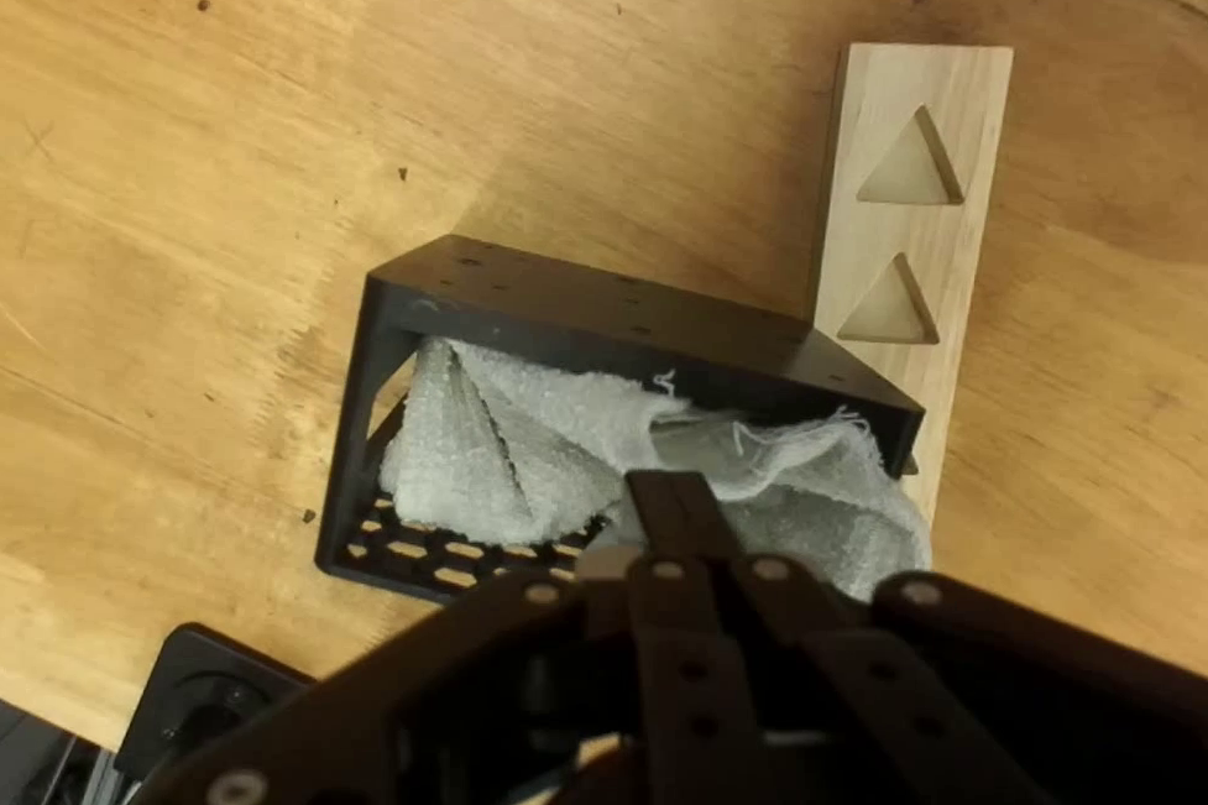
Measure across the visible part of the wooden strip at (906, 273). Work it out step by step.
Physical size ~ 5.2 cm
Opposite edges: (819, 260), (971, 284)
Apparent size = sqrt((971 - 819)**2 + (284 - 260)**2) = 154 px
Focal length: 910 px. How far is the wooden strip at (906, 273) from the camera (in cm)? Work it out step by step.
Depth = focal length * physical size / apparent size = 910 * 5.2 / 154 = 30.7 cm
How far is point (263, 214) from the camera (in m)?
0.344
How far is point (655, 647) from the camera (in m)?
0.102
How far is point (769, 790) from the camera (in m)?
0.078
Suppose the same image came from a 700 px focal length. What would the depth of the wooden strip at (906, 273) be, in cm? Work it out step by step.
Depth = focal length * physical size / apparent size = 700 * 5.2 / 154 = 23.6 cm
